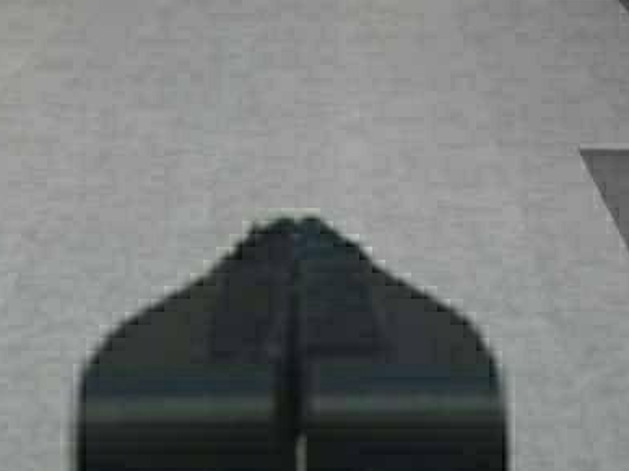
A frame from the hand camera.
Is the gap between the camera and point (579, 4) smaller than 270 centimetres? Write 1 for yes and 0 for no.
0

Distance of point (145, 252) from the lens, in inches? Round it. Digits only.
98

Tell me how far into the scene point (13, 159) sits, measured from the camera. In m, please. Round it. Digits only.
2.98

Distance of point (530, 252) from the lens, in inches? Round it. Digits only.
98

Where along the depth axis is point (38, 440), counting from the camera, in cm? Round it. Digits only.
191

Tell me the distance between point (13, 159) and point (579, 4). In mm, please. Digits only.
2576

